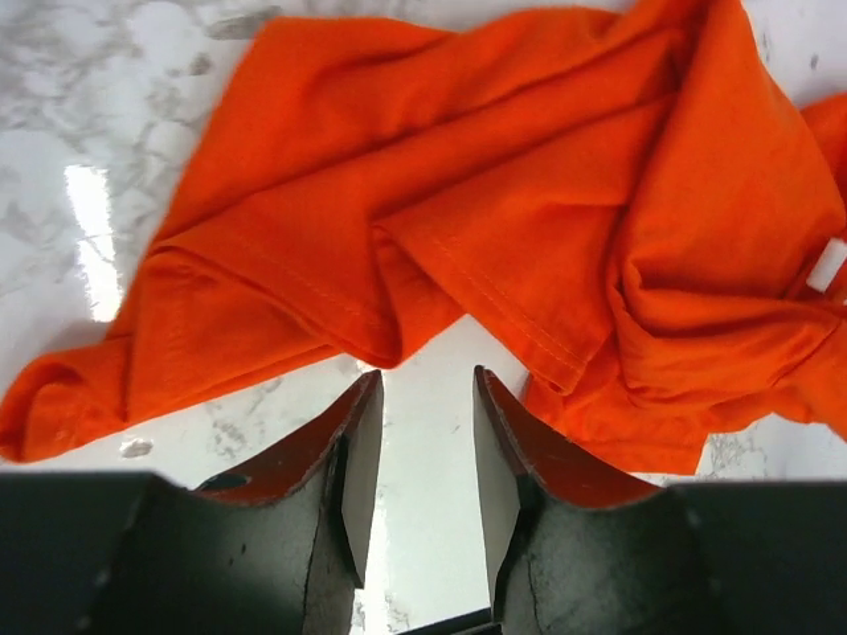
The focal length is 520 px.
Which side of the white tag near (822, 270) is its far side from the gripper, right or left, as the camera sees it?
right
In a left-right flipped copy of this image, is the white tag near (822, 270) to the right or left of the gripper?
left
